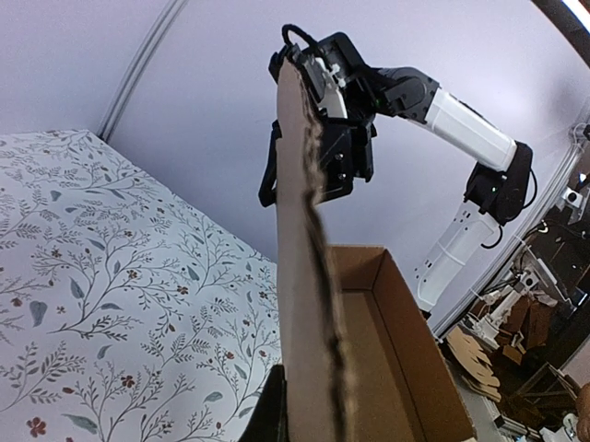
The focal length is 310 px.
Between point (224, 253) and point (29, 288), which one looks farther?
point (224, 253)

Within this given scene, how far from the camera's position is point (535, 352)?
3222mm

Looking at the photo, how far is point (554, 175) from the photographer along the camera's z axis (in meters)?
0.609

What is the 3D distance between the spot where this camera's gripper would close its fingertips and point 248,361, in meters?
0.316

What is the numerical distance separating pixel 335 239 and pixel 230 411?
479mm

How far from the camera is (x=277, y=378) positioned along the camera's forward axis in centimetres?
8.1

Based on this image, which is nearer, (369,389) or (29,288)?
(369,389)

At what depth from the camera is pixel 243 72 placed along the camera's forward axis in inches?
25.31

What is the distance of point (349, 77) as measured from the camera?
1.097 ft

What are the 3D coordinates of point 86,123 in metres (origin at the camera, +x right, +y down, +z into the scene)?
(-0.493, -0.221, 0.620)

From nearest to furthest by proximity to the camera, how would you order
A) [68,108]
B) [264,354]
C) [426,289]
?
[264,354] → [426,289] → [68,108]

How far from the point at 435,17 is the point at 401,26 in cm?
8.9

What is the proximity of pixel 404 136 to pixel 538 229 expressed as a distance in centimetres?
46.0

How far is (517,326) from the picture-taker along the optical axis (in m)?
3.324

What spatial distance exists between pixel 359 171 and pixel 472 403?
714mm

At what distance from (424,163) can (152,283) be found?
58.4 centimetres

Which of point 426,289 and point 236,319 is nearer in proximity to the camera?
point 236,319

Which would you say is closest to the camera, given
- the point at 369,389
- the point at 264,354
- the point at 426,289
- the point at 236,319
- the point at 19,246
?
the point at 369,389

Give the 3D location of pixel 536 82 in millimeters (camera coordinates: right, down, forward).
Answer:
(599, -329, 564)

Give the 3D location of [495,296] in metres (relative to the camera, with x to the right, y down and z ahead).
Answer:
(0.879, 0.351, 1.137)

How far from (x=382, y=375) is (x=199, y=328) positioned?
0.253 meters

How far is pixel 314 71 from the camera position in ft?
0.776

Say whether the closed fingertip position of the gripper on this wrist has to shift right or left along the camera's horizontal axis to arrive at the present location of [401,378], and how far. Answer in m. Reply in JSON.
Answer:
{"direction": "right", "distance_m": 0.078}

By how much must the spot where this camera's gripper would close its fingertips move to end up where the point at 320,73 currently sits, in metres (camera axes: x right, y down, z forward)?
(0.023, -0.171, 0.149)

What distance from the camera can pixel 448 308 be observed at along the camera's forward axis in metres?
0.732

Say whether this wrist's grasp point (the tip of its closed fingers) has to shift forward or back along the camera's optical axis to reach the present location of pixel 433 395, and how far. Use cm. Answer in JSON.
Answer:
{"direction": "forward", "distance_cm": 7.2}

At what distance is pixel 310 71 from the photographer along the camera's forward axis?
233 millimetres
